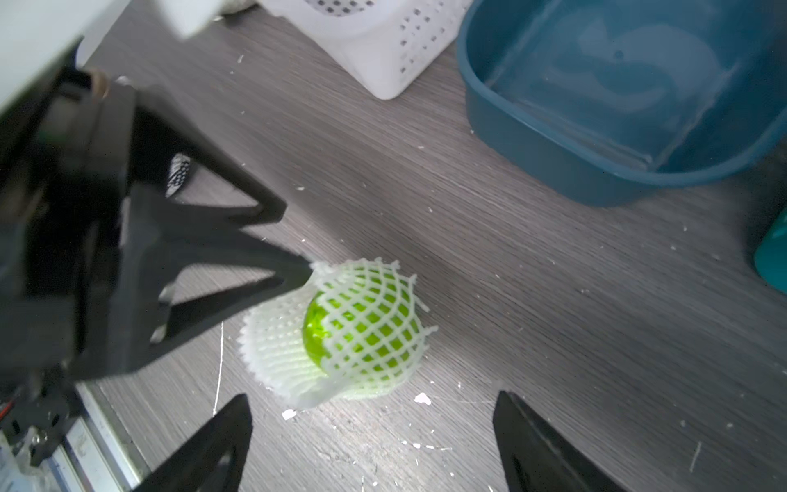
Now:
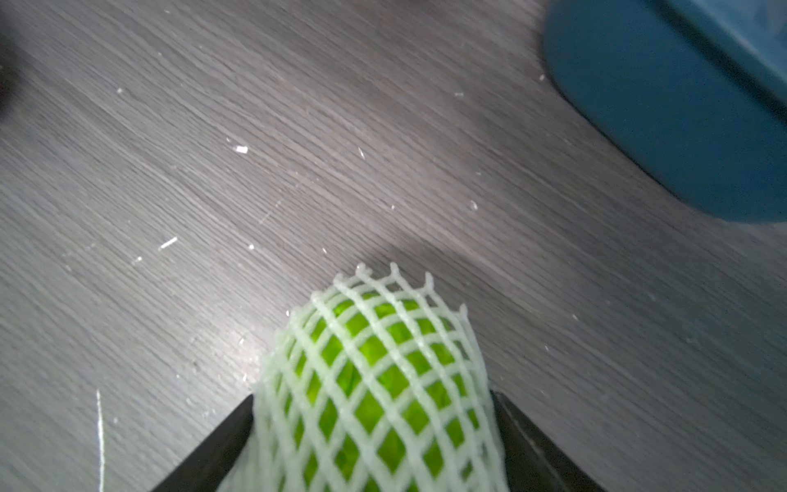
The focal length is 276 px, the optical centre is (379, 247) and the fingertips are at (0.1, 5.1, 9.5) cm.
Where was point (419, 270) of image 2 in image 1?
[396, 249]
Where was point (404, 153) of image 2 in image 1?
[388, 182]
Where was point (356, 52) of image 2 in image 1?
[363, 131]
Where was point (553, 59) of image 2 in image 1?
[472, 120]
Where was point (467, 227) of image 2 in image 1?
[425, 223]
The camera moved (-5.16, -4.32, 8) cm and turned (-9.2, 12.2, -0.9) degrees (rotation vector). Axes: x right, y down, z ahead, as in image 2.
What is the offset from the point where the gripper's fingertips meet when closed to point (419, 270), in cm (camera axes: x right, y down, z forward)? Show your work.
Same point in image 1: (396, 249)
Lens distortion: small
Corrected for the turn = (396, 249) rotated by (9.2, -12.2, 0.9) degrees = (337, 204)
Disparity in x = 337 - 419 = -82 px
Pixels from centre = 337 - 379 = -42 px
Depth = (focal length * move right - pixels from centre * move ahead) / disparity = (276 * (-5.16) - (-42) * 8) / (-82) = (-1424.16 - (-336)) / (-82) = -1088.16 / (-82) = 13.3 cm
Right of the camera = (x - centre x) * depth / focal length = (419 - 379) * 13.3 / 276 = 1.9 cm
Down from the camera = (y - centre y) * depth / focal length = (270 - 247) * 13.3 / 276 = 1.1 cm
From the fingertips = (right, down, depth) - fingertips = (1.9, 1.1, 13.3) - (0.1, 5.1, 9.5) = (1.8, -4.0, 3.8) cm
Between the fingers? no
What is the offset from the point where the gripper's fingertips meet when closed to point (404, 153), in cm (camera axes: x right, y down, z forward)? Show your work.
Same point in image 1: (388, 182)
Lens distortion: small
Corrected for the turn = (388, 182) rotated by (9.2, -12.2, 0.9) degrees = (329, 131)
Disparity in x = 329 - 404 = -75 px
Pixels from centre = 329 - 379 = -50 px
Depth = (focal length * move right - pixels from centre * move ahead) / disparity = (276 * (-5.16) - (-50) * 8) / (-75) = (-1424.16 - (-400)) / (-75) = -1024.16 / (-75) = 13.7 cm
Right of the camera ~ 1.2 cm
Down from the camera ~ -4.4 cm
From the fingertips = (right, down, depth) - fingertips = (1.2, -4.4, 13.7) - (0.1, 5.1, 9.5) = (1.1, -9.5, 4.2) cm
Between the fingers? no
